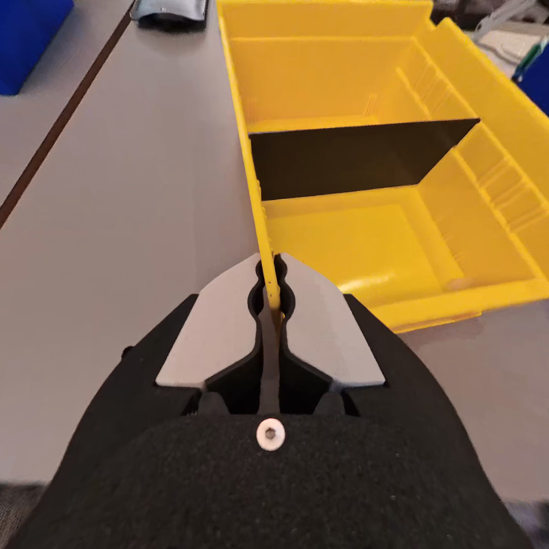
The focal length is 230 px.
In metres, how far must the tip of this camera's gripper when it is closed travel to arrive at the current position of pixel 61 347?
0.18

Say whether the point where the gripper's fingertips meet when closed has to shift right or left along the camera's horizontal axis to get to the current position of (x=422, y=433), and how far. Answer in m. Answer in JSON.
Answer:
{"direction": "right", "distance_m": 0.035}

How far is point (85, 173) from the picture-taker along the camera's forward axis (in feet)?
0.80

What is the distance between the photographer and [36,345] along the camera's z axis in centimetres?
17.7

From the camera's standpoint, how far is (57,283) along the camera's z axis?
19.8 cm

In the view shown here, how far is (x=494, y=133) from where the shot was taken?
186 mm

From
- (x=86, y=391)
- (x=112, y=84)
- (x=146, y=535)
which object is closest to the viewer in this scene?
(x=146, y=535)

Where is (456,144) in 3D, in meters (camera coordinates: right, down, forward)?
(0.168, -0.120, 0.213)

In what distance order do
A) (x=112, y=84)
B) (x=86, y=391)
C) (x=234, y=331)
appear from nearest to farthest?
(x=234, y=331)
(x=86, y=391)
(x=112, y=84)

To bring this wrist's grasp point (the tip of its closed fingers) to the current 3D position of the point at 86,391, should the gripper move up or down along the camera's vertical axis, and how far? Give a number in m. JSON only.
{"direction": "down", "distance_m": 0.095}

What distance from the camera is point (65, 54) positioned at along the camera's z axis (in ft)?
1.11

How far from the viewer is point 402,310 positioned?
5.89 inches

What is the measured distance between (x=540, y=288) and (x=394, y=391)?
18.4 cm

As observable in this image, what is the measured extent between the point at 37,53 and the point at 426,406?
573 mm

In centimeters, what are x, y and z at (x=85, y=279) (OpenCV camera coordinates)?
(-16.5, 0.4, 20.0)

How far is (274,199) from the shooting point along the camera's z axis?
0.24 metres

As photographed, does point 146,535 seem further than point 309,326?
No

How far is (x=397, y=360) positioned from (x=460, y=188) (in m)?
0.23

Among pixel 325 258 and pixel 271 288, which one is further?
pixel 325 258

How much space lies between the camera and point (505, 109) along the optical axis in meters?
0.18

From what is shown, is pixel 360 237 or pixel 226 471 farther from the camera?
pixel 360 237

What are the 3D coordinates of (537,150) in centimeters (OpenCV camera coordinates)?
(18.6, -8.7, 16.2)

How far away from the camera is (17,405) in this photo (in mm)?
161

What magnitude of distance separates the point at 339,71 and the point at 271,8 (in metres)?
0.09

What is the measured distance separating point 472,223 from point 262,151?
0.645ft

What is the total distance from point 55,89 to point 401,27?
0.43 metres

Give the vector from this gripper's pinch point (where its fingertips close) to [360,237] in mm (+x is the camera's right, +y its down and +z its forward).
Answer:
(88, -27, 89)
